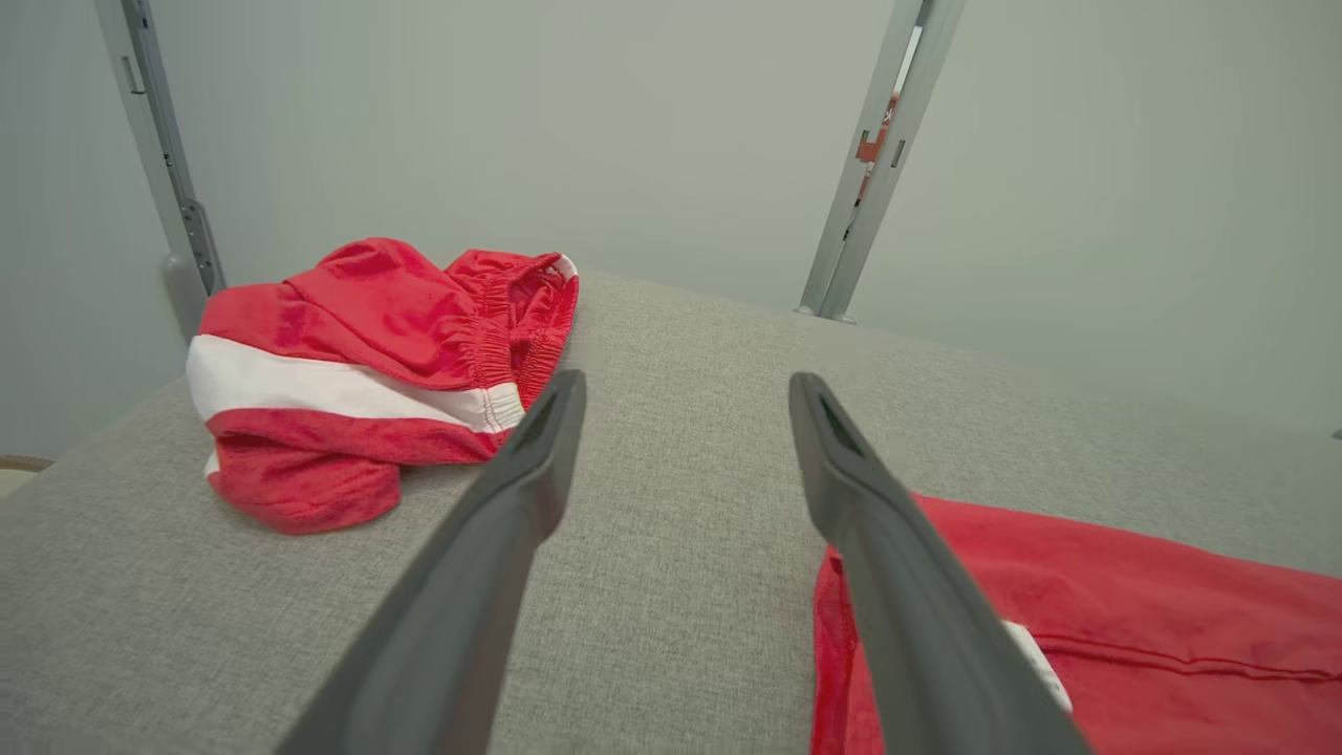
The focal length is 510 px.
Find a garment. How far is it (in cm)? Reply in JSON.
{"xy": [370, 365], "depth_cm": 23.0}
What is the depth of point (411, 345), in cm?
25.5
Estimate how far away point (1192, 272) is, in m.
0.702
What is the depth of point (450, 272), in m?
0.331
